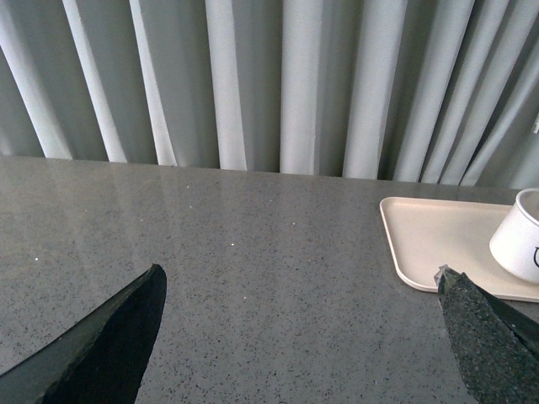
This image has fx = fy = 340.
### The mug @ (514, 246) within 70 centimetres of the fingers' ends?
yep

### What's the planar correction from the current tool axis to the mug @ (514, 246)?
right 28.4 centimetres, down 17.0 centimetres

